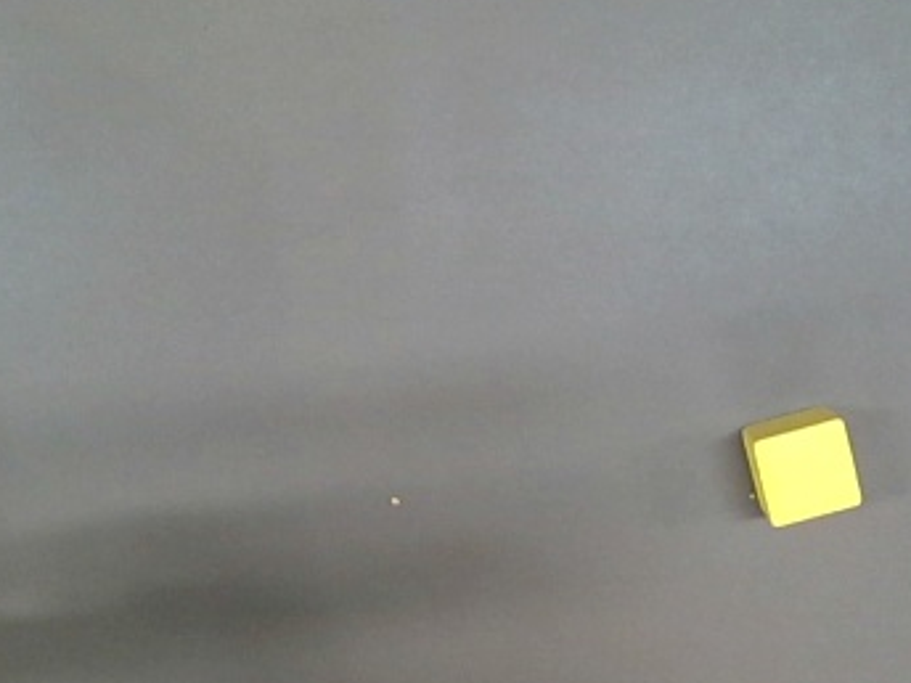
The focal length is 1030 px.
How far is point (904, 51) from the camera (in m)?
0.541
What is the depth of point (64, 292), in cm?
58.9
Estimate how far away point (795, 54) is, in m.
0.543
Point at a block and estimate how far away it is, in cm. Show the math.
Pixel: (803, 469)
Edge pixels: (789, 413), (815, 516)
Size in the image = √((815 − 789)² + (516 − 413)²) = 106 px
Physical size ≈ 5.7 cm
Depth = focal length × physical size / size in the image = 1030 × 5.7 / 106 = 55.4 cm
